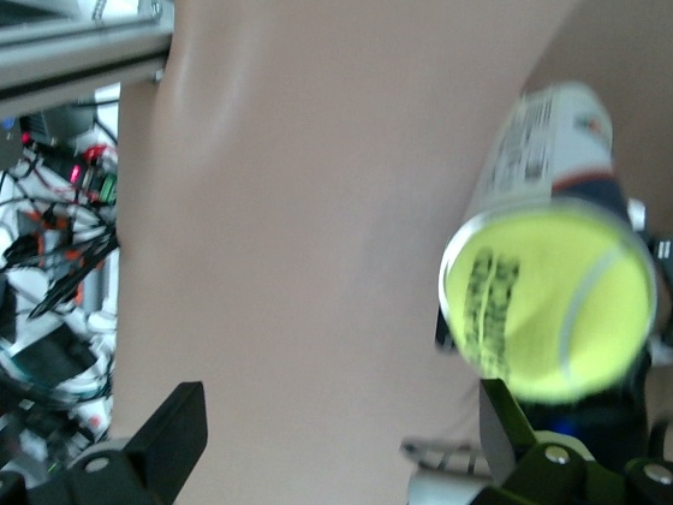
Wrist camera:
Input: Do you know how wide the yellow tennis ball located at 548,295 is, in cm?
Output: 6.8
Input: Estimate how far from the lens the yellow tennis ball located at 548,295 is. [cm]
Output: 15.2
